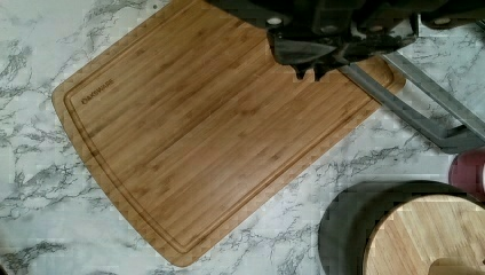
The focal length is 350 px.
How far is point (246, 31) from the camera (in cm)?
49.1
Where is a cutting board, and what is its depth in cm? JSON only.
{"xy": [217, 132], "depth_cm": 47.0}
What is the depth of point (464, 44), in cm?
50.9
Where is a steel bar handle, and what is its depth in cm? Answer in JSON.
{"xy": [412, 108], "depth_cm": 46.2}
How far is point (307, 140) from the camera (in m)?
0.470
